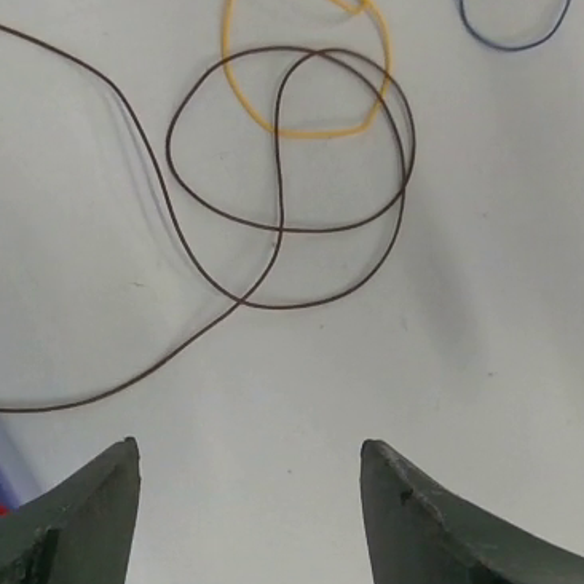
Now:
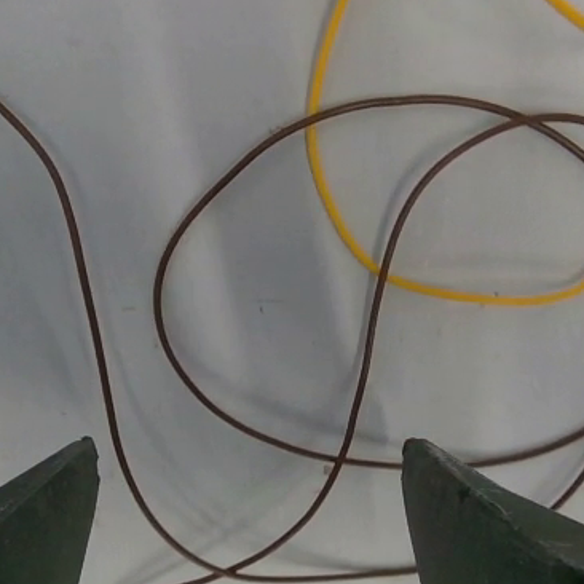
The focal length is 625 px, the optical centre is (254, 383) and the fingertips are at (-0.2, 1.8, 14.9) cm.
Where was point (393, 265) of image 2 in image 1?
[280, 127]
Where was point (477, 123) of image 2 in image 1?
[297, 56]
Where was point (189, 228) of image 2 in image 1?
[177, 120]
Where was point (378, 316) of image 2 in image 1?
[280, 152]
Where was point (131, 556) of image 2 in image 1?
[192, 297]
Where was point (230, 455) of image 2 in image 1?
[226, 232]
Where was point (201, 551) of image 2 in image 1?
[227, 286]
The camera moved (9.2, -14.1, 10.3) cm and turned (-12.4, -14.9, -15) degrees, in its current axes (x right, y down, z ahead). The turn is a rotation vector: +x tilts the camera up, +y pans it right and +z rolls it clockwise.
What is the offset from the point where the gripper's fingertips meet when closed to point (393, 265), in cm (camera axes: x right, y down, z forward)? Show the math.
Same point in image 1: (280, 127)
Lens distortion: small
With the camera's turn undone = (280, 127) rotated by (12.4, 14.9, 15) degrees = (562, -30)
Shift in y = -30 - 265 = -295 px
Pixels from centre = -30 - 383 = -413 px
Depth = (focal length · move down - pixels from centre · move ahead) / shift = (625 · (-14.1) - (-413) · 10.3) / (-295) = (-8812.5 - (-4253.9)) / (-295) = -4558.6 / (-295) = 15.5 cm
Right of the camera = (x - centre x) · depth / focal length = (393 - 254) · 15.5 / 625 = 3.4 cm
Down from the camera = (y - centre y) · depth / focal length = (265 - 383) · 15.5 / 625 = -2.9 cm
Offset = (right, down, depth) - fingertips = (3.4, -2.9, 15.5) - (-0.2, 1.8, 14.9) = (3.6, -4.7, 0.6) cm
If I closed now, would that point be between the fingertips? no
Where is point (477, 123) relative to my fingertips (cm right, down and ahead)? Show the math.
Same point in image 1: (297, 56)
Lens distortion: small
With the camera's turn undone = (297, 56) rotated by (12.4, 14.9, 15) degrees = (615, -125)
Shift in y = -125 - 123 = -248 px
Pixels from centre = -125 - 383 = -508 px
Depth = (focal length · move down - pixels from centre · move ahead) / shift = (625 · (-14.1) - (-508) · 10.3) / (-248) = (-8812.5 - (-5232.4)) / (-248) = -3580.1 / (-248) = 14.4 cm
Right of the camera = (x - centre x) · depth / focal length = (477 - 254) · 14.4 / 625 = 5.1 cm
Down from the camera = (y - centre y) · depth / focal length = (123 - 383) · 14.4 / 625 = -6.0 cm
Offset = (right, down, depth) - fingertips = (5.1, -6.0, 14.4) - (-0.2, 1.8, 14.9) = (5.3, -7.8, -0.5) cm
If I closed now, would that point be between the fingertips? no
